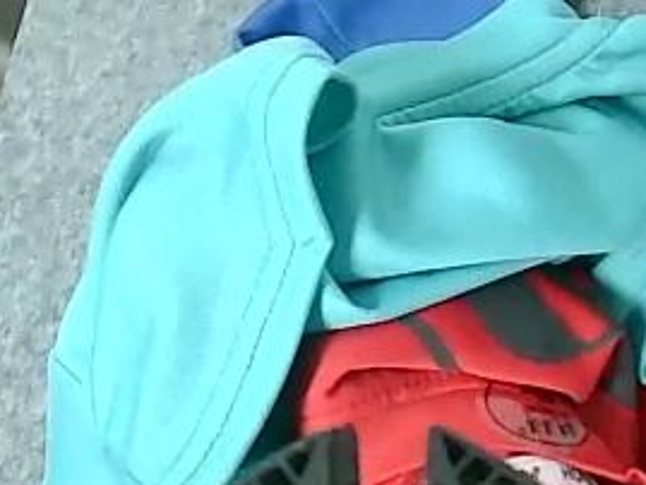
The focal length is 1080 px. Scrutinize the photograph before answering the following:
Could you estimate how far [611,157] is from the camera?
27.1 centimetres

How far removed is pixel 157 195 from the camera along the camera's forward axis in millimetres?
266

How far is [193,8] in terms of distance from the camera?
456mm

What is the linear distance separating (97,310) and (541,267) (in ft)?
0.366

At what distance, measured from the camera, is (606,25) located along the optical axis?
11.24 inches

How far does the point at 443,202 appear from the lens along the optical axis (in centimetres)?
25.3

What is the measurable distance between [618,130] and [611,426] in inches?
3.03

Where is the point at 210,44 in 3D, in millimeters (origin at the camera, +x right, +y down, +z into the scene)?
(-45, -80, 445)

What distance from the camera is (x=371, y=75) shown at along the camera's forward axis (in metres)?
0.289

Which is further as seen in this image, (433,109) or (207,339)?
(433,109)

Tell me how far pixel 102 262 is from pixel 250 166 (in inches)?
2.22

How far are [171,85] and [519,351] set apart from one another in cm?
24.3

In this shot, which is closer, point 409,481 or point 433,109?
point 409,481

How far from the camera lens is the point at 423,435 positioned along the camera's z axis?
0.793ft

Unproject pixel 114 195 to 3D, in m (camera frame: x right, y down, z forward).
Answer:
(-0.052, -0.012, 0.276)

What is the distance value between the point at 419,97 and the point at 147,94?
7.84 inches

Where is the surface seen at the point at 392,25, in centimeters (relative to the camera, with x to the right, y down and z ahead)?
(2.5, -7.8, 38.8)

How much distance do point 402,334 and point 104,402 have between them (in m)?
0.082

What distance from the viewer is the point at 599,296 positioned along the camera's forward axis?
0.894ft

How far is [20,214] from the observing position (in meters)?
0.473
